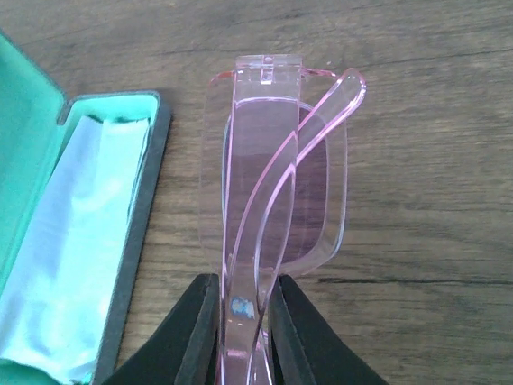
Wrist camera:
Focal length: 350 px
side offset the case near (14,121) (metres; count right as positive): -0.124
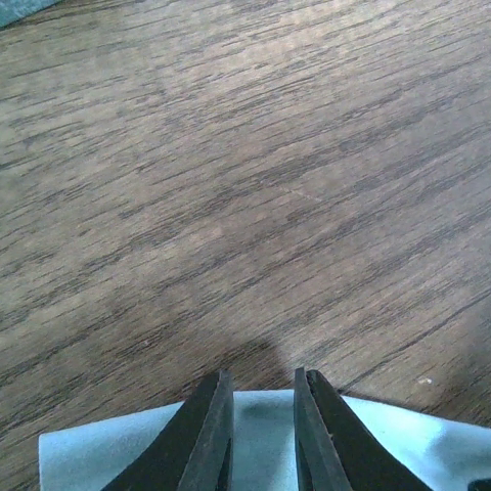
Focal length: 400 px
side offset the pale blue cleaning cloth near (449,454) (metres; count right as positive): 0.050
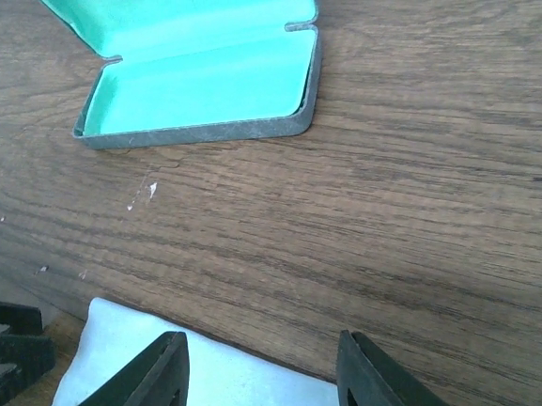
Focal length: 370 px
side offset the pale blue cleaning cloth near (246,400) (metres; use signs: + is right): -0.006
